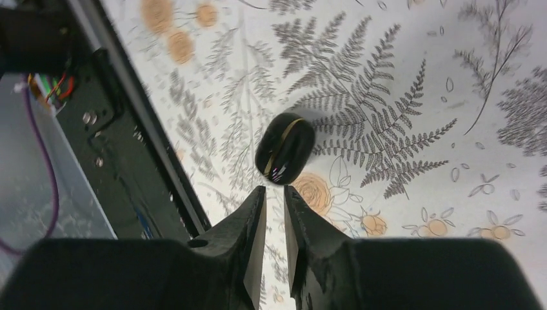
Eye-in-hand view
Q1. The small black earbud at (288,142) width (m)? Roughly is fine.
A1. about 0.04 m

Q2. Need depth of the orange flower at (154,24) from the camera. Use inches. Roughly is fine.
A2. about 10 in

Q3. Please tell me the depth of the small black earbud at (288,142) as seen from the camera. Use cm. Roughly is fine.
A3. about 19 cm

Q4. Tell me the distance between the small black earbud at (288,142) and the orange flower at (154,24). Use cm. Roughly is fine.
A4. about 18 cm

